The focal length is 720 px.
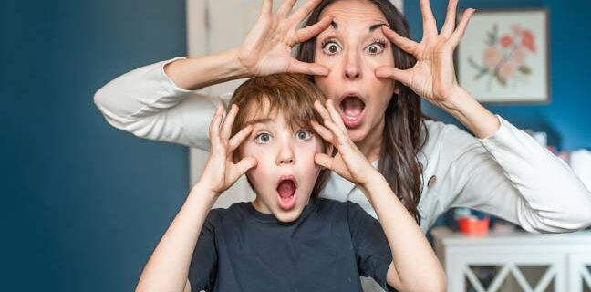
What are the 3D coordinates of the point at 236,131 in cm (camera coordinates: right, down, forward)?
(-11, -3, 139)

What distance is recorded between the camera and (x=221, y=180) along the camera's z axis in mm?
1254

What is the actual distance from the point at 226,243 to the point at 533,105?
8.52 feet

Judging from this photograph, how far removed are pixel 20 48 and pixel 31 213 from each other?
706 mm

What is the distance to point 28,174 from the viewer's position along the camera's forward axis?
3.06 metres

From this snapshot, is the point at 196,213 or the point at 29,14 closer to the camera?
the point at 196,213

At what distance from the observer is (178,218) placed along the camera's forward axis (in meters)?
1.22

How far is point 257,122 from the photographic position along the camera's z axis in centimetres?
134

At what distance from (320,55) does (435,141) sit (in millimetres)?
351

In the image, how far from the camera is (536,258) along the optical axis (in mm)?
3074

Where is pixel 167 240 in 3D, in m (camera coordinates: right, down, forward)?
(-0.21, 0.16, 1.21)

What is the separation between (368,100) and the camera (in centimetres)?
155

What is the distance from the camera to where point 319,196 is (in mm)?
1561

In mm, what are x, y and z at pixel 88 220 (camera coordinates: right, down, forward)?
(-910, 326, 3154)

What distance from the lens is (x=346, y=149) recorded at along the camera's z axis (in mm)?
1279

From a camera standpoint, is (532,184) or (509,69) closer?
(532,184)

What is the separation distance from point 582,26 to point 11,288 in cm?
289

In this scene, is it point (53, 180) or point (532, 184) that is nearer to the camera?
point (532, 184)

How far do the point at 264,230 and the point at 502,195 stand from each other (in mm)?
521

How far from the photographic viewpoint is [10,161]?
118 inches

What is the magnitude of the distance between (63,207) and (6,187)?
0.25 meters
